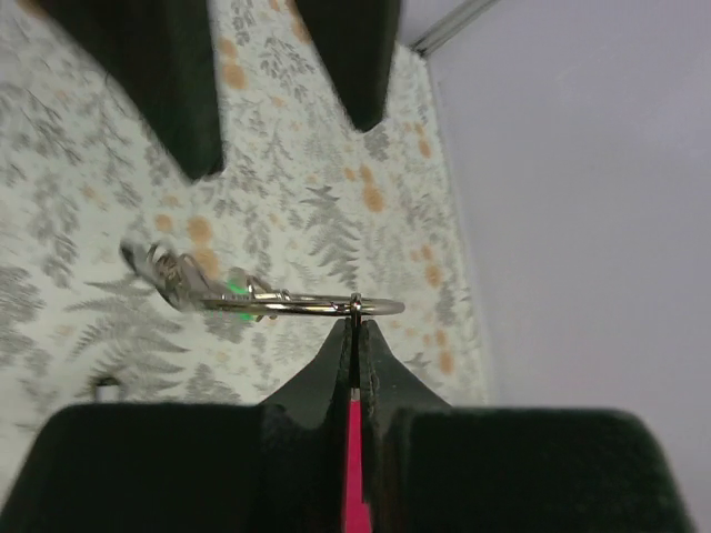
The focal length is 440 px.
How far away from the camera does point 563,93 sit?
0.746 meters

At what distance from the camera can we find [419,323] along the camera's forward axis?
2.262ft

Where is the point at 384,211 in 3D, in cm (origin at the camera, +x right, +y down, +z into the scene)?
(4.1, -9.6, 69.9)

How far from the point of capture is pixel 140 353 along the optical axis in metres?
0.395

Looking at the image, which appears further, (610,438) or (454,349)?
(454,349)

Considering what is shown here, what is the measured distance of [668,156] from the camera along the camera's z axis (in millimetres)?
630

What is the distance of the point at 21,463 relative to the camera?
1.045ft

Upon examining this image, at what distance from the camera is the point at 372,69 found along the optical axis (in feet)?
0.470

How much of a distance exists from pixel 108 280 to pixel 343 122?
430mm

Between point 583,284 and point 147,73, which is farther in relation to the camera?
point 583,284

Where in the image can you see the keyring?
(300,302)

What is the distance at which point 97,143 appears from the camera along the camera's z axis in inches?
16.28

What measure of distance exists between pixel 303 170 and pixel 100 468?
0.588 metres

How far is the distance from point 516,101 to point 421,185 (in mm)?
243

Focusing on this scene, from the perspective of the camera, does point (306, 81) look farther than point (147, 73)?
Yes

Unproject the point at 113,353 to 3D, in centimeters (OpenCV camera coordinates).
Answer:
(-21.6, 7.2, 37.9)

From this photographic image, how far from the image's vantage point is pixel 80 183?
15.53 inches

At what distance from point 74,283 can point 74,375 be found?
0.078m
